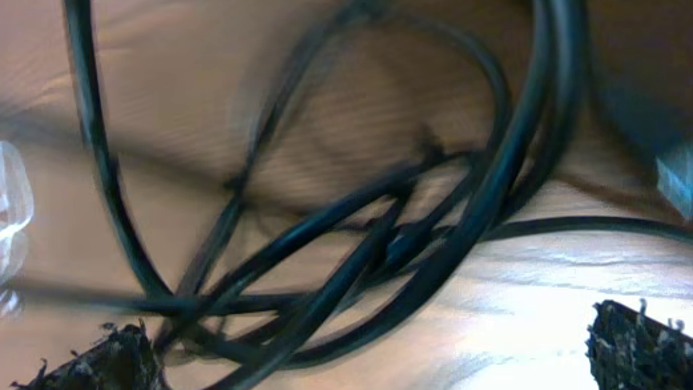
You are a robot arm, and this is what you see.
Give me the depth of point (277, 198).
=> 209 millimetres
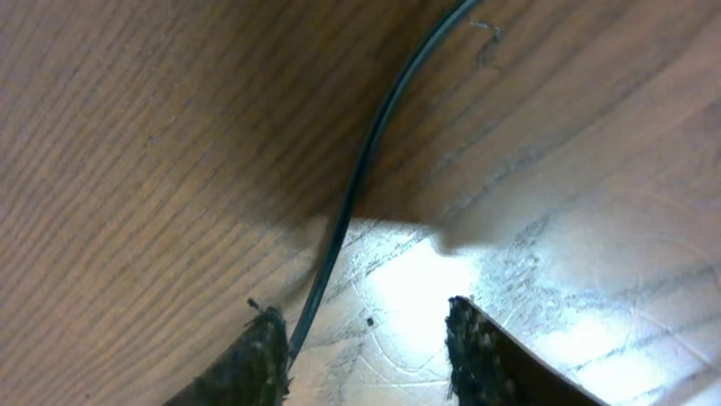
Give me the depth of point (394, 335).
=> 130 millimetres
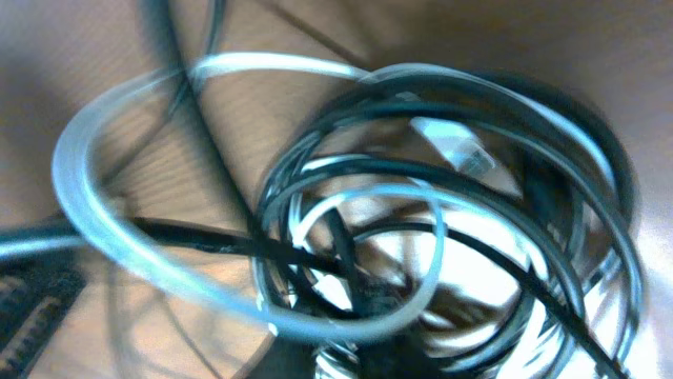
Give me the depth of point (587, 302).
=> 110 millimetres
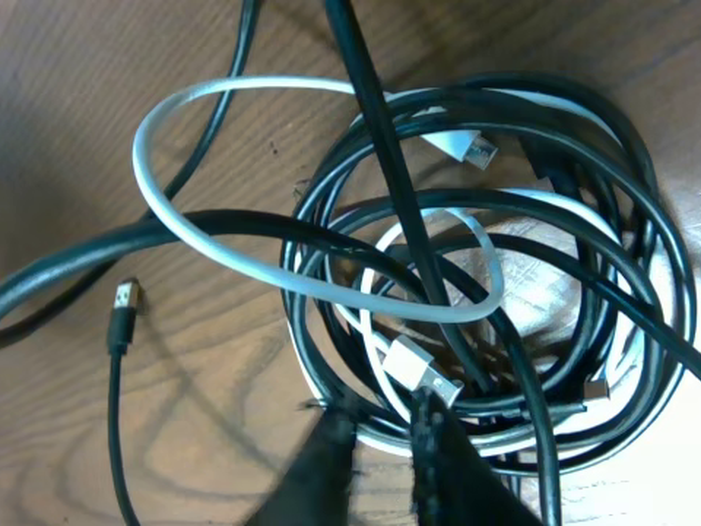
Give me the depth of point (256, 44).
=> 164 millimetres
